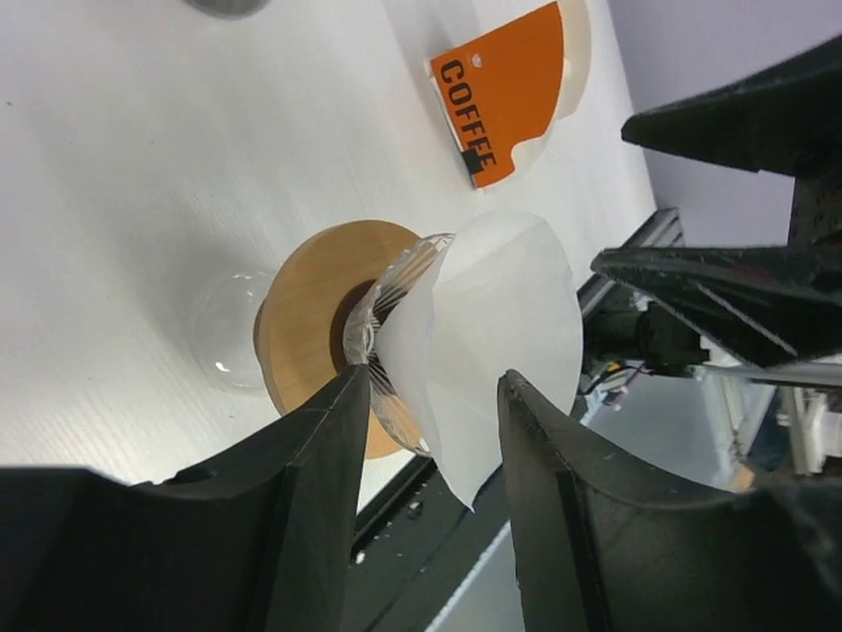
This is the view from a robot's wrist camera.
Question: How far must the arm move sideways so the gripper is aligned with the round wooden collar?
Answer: left by 0.05 meters

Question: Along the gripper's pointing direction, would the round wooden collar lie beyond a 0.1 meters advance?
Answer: no

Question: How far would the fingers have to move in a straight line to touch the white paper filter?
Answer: 0.05 meters

